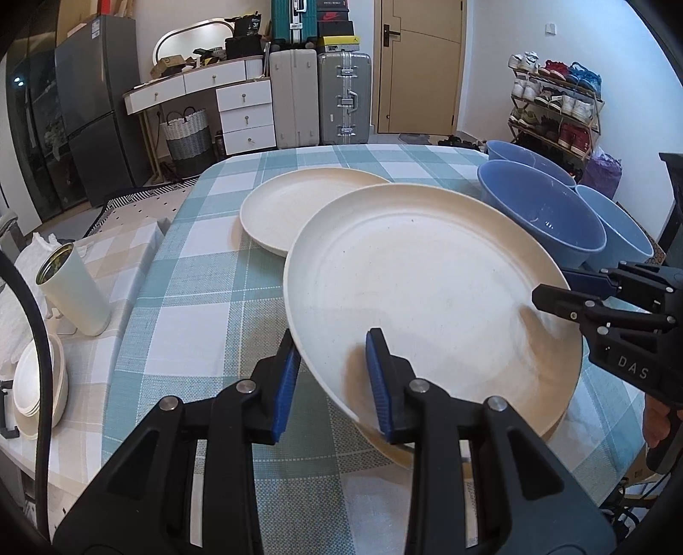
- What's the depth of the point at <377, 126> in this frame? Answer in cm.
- Approximately 225.7 cm
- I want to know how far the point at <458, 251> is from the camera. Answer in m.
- Approximately 0.169 m
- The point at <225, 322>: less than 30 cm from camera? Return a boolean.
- True
